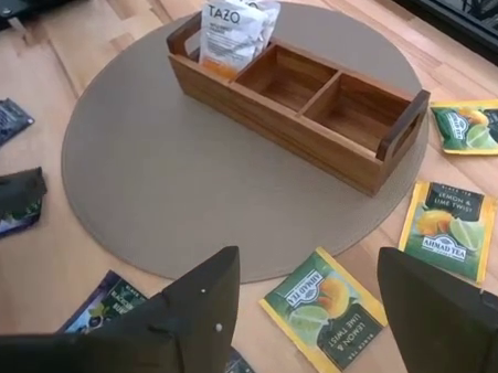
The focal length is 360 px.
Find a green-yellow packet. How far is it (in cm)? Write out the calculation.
Pixel: (324, 309)
Endpoints: (288, 276), (361, 349)
Span in the image = sqrt((361 - 288)**2 + (349 - 276)**2) = 103 px
Actual span ~ 7.3 cm
Depth = focal length * actual span / span in the image = 360 * 7.3 / 103 = 25.5 cm
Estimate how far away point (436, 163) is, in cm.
32.3
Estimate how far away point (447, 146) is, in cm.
32.4
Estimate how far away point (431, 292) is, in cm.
7.7
